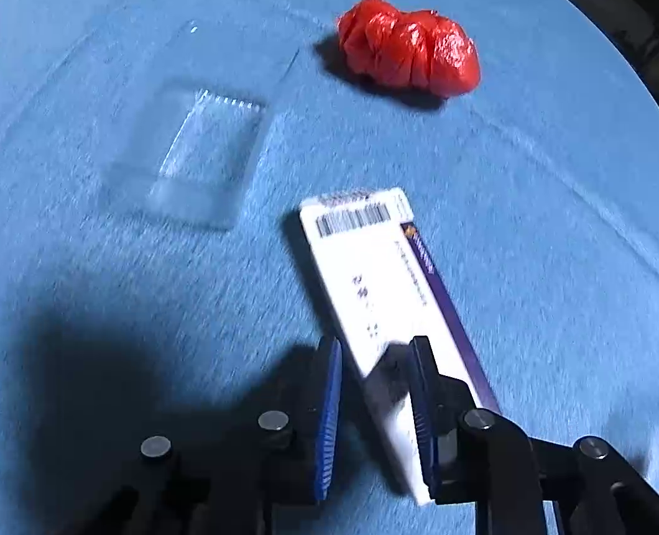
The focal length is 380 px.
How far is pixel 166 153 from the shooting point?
5.98 inches

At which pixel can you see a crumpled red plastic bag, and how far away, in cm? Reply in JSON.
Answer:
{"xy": [407, 48], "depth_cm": 15.3}

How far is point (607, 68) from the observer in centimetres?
29.5

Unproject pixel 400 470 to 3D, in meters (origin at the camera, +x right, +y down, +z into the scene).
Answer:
(0.022, 0.069, 0.115)

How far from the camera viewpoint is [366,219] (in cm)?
13.9

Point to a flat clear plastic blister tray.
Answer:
(202,153)

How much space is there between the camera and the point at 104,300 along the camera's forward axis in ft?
0.41

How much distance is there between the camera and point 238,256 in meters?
0.14

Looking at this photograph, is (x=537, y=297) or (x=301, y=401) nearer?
(x=301, y=401)

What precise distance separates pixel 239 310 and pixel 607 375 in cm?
18.3

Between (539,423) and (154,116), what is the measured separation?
0.738 feet

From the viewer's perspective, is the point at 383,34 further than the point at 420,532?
Yes

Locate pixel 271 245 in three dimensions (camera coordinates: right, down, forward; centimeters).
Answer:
(-2.3, -0.8, 14.7)

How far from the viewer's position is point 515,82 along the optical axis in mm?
224

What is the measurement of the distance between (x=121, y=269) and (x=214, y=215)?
43 millimetres

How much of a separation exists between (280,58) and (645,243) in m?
0.27

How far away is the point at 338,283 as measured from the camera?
125mm

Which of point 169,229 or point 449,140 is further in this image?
point 449,140

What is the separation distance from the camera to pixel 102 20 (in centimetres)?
17.3
